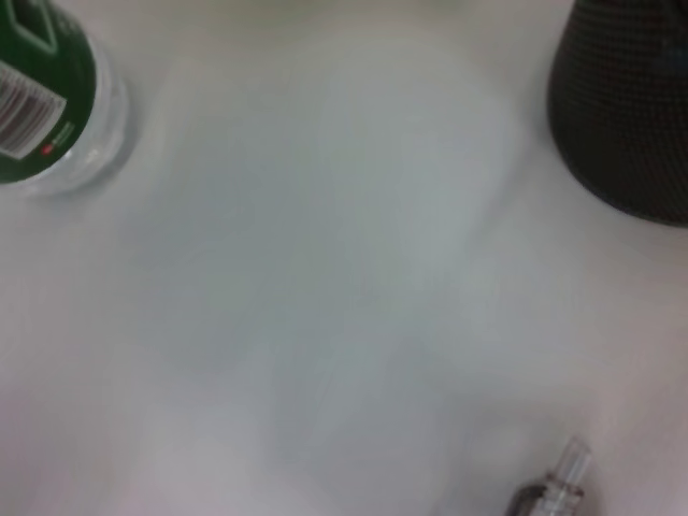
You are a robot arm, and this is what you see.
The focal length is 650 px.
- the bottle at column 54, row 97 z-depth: 17 cm
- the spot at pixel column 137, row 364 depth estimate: 21 cm
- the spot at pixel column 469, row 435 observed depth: 19 cm
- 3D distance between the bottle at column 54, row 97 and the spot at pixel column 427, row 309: 12 cm
